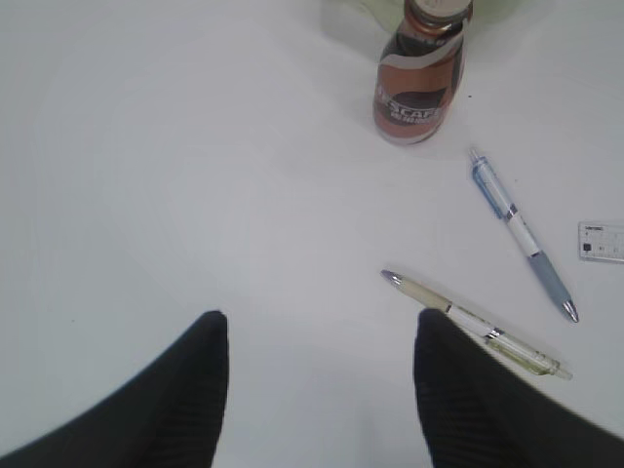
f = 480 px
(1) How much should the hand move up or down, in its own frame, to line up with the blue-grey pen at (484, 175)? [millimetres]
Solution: 30 down
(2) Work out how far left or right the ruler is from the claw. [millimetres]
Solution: 214 right
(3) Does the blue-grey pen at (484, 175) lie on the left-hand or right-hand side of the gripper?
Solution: right
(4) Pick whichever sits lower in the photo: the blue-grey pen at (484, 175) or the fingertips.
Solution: the fingertips
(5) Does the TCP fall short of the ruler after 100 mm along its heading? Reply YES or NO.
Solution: YES
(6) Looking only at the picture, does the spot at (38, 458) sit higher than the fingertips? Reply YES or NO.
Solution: NO
